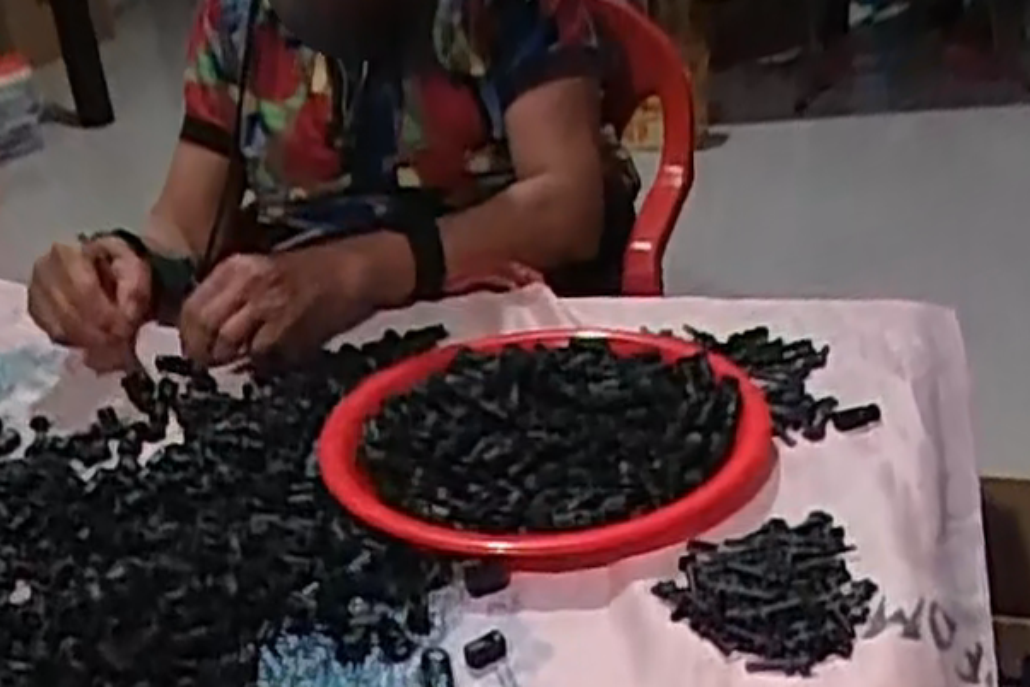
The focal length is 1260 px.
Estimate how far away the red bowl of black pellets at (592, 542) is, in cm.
76.1
